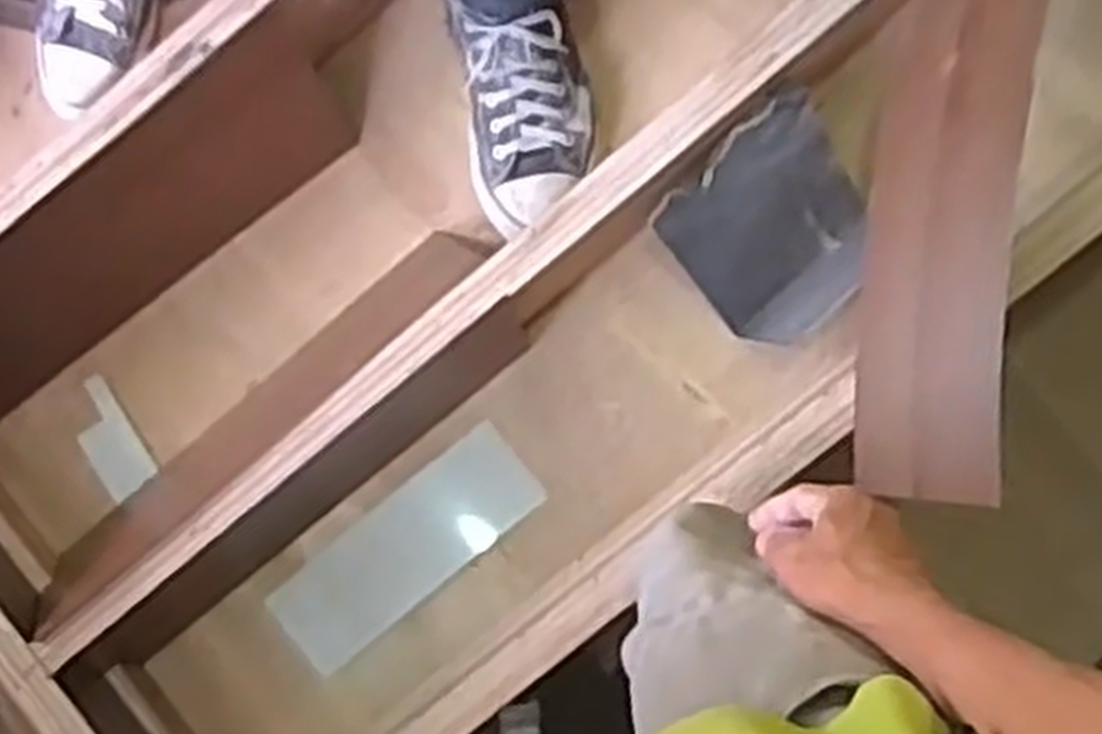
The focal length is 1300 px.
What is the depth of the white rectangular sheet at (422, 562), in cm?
117.2
